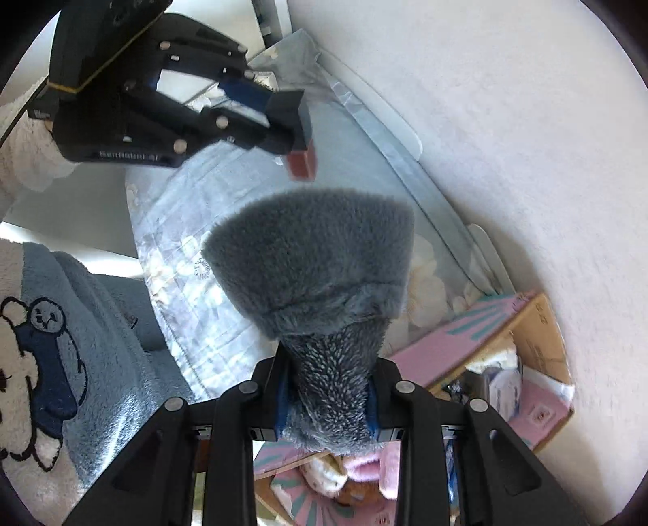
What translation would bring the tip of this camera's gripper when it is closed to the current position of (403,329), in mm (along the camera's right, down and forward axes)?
(84, 23, 119)

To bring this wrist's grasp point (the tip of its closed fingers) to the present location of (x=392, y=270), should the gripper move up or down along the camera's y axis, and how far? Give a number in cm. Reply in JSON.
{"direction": "up", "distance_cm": 3.7}

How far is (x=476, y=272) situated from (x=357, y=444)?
0.24 m

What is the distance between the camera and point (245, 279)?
83 mm

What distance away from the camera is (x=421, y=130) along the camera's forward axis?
274 millimetres

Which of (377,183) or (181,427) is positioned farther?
(377,183)

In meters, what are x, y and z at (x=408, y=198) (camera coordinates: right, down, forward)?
(0.099, -0.087, 0.269)

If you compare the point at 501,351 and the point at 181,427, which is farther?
the point at 501,351

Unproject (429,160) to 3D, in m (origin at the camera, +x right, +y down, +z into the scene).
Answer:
(0.137, -0.145, 0.275)

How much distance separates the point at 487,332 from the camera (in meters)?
0.18

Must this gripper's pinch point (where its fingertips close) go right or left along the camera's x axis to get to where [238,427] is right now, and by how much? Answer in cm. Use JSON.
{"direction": "left", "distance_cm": 2.4}

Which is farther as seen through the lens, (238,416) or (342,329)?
(342,329)

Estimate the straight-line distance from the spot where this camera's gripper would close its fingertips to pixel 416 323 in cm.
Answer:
15.5

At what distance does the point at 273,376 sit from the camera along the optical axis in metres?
0.08

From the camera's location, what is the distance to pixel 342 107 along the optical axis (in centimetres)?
28.8

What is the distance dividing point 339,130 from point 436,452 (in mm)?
330

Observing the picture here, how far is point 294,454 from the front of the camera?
0.503 ft

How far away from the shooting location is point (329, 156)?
277 millimetres

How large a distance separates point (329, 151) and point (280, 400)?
0.28 m

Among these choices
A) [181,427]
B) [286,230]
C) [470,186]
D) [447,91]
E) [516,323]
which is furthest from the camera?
[470,186]

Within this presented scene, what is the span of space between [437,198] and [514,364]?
217 millimetres

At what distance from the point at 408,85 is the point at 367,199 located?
29.9cm

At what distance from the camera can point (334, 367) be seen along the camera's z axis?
83 millimetres

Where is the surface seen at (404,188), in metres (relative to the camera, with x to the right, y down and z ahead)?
(0.096, -0.100, 0.270)

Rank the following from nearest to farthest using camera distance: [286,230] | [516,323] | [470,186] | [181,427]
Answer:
[181,427] → [286,230] → [516,323] → [470,186]

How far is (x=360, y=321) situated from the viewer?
0.277 ft

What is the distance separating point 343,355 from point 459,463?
55 mm
